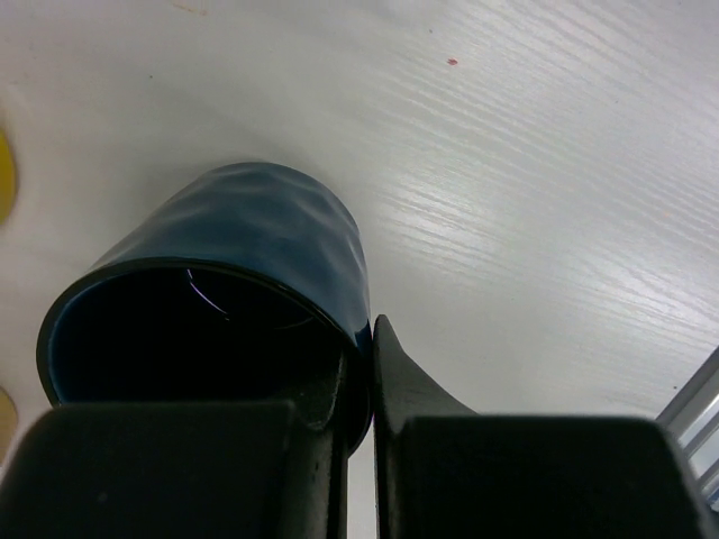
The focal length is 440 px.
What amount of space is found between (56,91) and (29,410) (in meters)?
0.16

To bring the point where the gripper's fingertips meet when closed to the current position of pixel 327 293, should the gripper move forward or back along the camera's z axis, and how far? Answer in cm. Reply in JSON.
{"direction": "back", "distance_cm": 4.2}

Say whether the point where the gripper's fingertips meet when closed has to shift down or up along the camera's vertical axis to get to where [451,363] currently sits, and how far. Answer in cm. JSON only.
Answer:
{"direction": "down", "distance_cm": 2.9}

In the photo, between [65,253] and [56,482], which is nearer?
[56,482]

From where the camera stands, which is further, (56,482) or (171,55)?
(171,55)

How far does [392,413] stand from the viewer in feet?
0.23

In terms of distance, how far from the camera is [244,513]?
30 mm

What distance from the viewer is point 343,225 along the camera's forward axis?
15.8 centimetres

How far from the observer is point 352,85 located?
0.17 m

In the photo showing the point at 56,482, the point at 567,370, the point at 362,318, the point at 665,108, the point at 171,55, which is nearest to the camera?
the point at 56,482

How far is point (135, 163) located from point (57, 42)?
0.152 ft

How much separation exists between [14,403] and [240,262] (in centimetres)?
20.5

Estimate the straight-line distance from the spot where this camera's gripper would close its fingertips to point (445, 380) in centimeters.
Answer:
10.5

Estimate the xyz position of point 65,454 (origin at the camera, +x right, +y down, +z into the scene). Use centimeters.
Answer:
(-2.2, 1.4, 3.2)

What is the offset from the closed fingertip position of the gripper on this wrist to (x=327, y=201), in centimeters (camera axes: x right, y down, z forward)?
(-1.3, -4.5, 1.4)

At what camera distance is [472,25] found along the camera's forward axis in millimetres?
163

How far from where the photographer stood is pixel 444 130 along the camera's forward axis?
0.586 feet

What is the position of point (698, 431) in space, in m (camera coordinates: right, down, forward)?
(0.208, 0.100, 0.272)

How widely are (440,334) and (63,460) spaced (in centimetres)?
20.0

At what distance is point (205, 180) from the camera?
0.512 feet

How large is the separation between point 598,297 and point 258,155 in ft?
0.58

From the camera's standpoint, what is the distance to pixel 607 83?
0.18 m

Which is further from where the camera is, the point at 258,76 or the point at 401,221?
the point at 401,221

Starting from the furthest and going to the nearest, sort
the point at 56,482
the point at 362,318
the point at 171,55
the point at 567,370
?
the point at 567,370 → the point at 171,55 → the point at 362,318 → the point at 56,482

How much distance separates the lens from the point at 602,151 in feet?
0.62

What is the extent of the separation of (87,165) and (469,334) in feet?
0.61

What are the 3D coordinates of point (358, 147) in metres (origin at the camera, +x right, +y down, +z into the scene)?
(-0.003, -0.050, 0.179)
